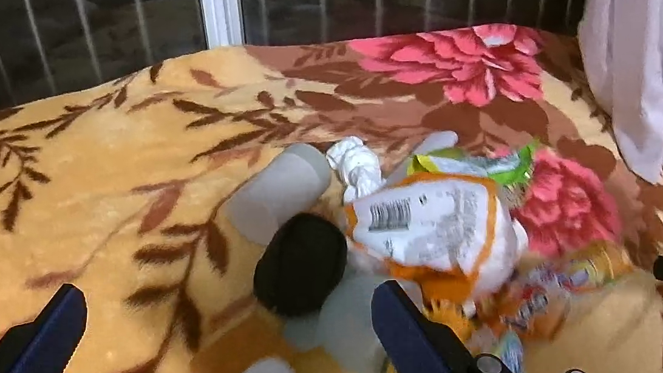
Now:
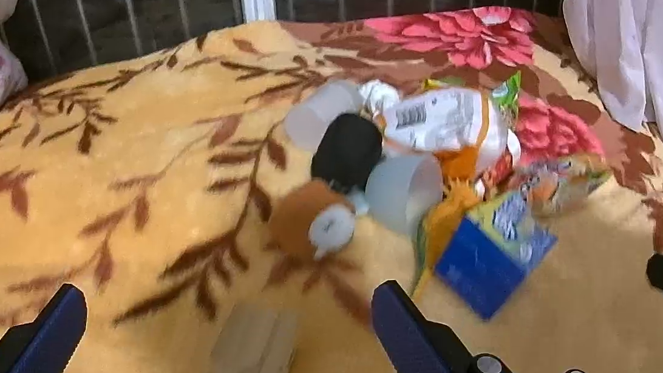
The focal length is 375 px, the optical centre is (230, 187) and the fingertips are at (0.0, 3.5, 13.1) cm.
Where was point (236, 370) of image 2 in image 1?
out of view
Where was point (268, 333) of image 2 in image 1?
out of view
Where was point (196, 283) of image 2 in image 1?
out of view
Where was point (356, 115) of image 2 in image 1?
[315, 212]
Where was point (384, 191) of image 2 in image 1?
[340, 328]
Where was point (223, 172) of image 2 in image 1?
[150, 273]
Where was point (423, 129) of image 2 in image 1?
[404, 236]
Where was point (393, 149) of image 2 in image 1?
[362, 257]
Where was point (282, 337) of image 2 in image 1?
out of view
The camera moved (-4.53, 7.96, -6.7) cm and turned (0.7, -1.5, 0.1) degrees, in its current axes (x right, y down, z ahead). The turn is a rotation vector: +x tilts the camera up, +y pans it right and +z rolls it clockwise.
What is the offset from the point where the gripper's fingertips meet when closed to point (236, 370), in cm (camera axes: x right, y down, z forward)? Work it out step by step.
Same point in image 1: out of view, so can't triangulate
Estimated depth ≈ 16.4 cm
Right of the camera ≈ 0.3 cm
Down from the camera ≈ 8.7 cm
From the fingertips = (right, down, depth) − fingertips = (0.3, 8.7, 16.4) − (0.0, 3.5, 13.1) = (0.3, 5.2, 3.3) cm
Would the fingertips close on that exact spot? no
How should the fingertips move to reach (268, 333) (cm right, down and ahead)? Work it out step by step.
Same point in image 1: out of view, so can't triangulate
Estimated depth ≈ 17.0 cm
Right of the camera ≈ 1.8 cm
Down from the camera ≈ 7.0 cm
From the fingertips = (right, down, depth) − fingertips = (1.8, 7.0, 17.0) − (0.0, 3.5, 13.1) = (1.8, 3.5, 3.9) cm
Would the fingertips close on that exact spot? no
